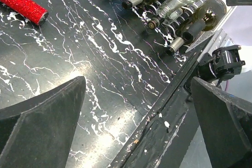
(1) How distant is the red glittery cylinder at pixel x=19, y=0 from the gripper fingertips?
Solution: The red glittery cylinder at pixel x=19, y=0 lies roughly 38.3cm from the fingertips.
